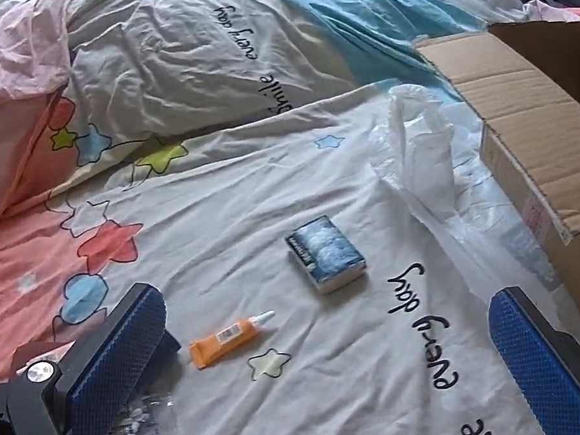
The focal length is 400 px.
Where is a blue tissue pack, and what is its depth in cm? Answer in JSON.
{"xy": [326, 253], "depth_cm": 32.6}
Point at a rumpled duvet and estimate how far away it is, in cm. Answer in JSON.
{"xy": [117, 70], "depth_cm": 47.6}
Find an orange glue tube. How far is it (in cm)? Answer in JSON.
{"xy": [226, 338], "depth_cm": 28.4}
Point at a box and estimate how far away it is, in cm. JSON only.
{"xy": [542, 127], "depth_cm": 21.8}
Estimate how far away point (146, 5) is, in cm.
50.7
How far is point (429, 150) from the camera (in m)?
0.383
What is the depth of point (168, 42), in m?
0.496
